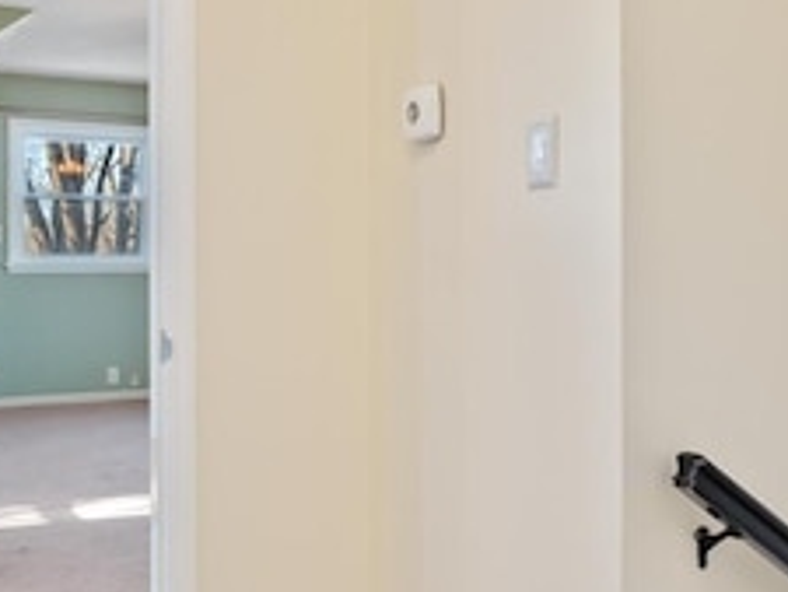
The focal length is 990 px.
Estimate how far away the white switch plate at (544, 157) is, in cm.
166.6
